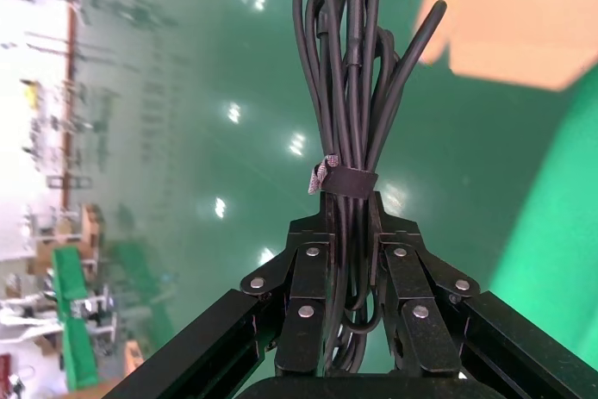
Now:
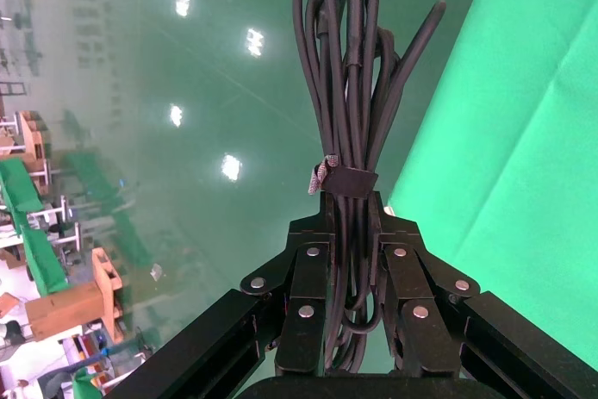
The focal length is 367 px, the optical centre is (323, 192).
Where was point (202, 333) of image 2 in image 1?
on the gripper
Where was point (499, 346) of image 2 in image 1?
on the gripper
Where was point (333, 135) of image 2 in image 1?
on the gripper
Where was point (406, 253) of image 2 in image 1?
on the gripper
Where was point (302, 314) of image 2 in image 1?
on the gripper
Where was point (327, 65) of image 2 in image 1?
on the gripper
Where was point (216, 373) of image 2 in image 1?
on the gripper
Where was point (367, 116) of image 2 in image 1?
on the gripper
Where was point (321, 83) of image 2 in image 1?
on the gripper
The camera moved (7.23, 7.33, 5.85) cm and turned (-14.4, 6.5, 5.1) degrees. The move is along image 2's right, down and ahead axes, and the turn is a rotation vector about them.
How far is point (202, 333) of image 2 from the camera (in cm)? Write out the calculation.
Same point in image 1: it moves with the camera, so can't triangulate
Depth ~ 8.7 cm
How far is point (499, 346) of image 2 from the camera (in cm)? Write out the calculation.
Same point in image 1: it moves with the camera, so can't triangulate
Depth ~ 9.1 cm
